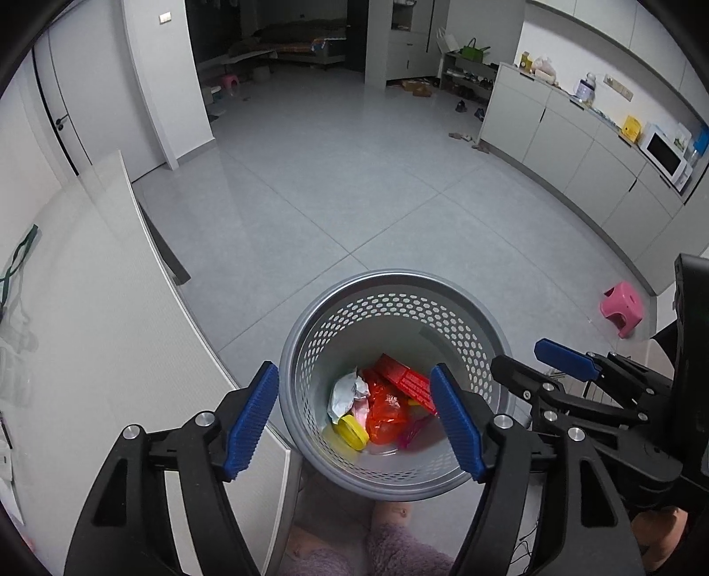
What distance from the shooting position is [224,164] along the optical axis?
1666mm

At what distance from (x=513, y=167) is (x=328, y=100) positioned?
196.2 cm

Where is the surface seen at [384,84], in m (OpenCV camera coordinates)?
(0.358, -2.550, 2.530)

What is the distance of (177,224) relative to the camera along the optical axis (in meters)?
1.348

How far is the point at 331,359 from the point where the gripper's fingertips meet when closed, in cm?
28.2

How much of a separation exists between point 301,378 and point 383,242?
1.075 metres

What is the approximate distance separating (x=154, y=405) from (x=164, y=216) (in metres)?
1.694

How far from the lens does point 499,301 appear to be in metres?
1.142

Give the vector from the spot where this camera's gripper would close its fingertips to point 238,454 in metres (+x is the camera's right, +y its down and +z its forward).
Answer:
(-0.036, 0.014, -0.063)

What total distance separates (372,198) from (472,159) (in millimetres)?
1015

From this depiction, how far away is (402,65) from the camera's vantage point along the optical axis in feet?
7.889

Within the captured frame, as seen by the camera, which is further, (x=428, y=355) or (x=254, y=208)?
(x=254, y=208)

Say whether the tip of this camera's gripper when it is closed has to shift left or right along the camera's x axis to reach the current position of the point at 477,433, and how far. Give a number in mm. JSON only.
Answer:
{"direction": "right", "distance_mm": 40}

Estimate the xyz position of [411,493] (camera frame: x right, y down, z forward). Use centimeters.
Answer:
(5.3, 18.4, 20.2)

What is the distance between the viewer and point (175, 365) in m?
0.237

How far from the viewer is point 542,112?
1.259 meters

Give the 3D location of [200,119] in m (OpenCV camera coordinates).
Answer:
(-1.234, -1.409, 1.562)

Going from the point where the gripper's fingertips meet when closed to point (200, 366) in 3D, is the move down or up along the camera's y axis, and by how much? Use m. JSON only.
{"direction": "down", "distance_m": 0.036}

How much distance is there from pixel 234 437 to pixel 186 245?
152.4 centimetres

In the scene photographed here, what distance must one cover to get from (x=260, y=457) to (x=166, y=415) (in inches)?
4.39

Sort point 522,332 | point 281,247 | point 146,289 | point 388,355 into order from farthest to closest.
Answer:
point 281,247
point 522,332
point 388,355
point 146,289

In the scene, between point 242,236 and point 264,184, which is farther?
point 264,184

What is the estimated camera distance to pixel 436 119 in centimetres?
215.5

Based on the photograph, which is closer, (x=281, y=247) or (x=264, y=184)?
(x=281, y=247)

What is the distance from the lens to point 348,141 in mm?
1806

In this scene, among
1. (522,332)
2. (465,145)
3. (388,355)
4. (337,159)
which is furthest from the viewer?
(465,145)

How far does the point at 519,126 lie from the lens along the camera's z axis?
58.73 inches
